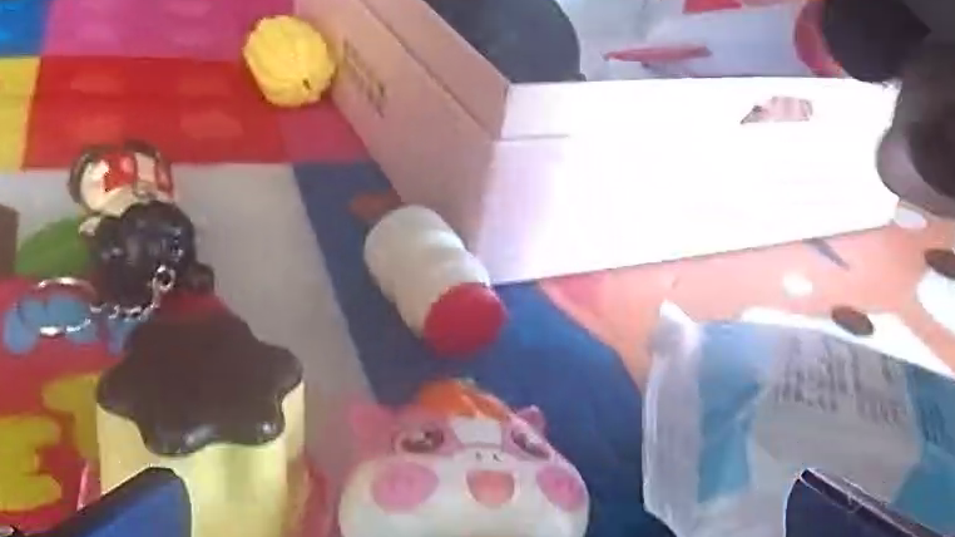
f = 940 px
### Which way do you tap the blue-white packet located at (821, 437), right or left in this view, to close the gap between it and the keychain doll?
left

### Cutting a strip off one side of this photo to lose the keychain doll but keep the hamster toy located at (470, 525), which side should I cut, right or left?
left

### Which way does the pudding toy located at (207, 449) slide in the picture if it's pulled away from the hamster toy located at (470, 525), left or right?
left

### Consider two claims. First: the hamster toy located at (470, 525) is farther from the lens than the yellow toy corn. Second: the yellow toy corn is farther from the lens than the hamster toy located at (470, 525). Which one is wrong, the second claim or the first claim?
the first claim

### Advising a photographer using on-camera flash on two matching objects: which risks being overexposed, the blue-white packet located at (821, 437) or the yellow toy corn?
the blue-white packet

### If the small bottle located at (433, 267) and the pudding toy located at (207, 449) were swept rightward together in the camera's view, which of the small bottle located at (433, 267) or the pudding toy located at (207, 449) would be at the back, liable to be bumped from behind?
the pudding toy

